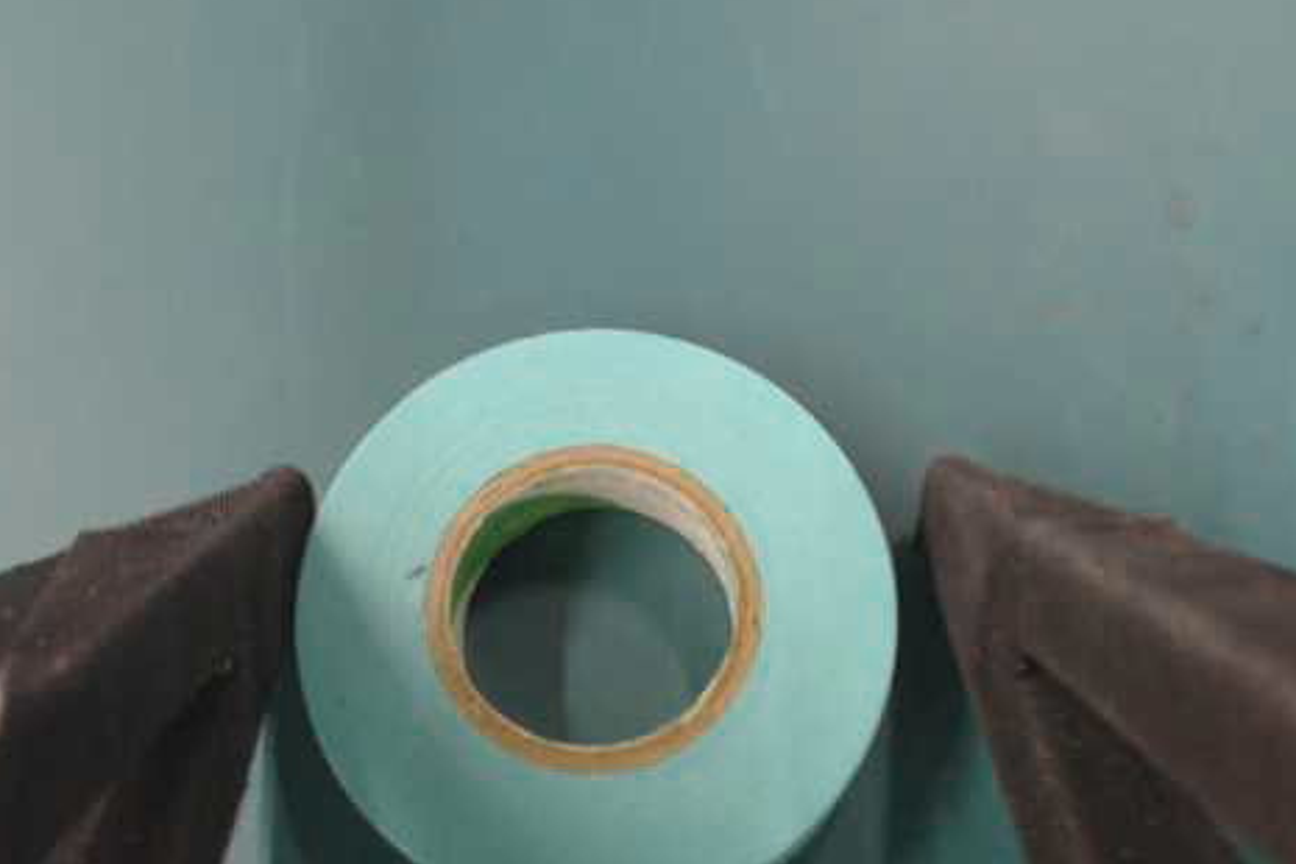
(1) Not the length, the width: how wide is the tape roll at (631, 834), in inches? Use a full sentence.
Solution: The physical width of the tape roll at (631, 834) comes out to 2.1 in.
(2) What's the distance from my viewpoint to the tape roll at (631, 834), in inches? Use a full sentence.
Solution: The distance from the camera to the tape roll at (631, 834) is 6.0 in.
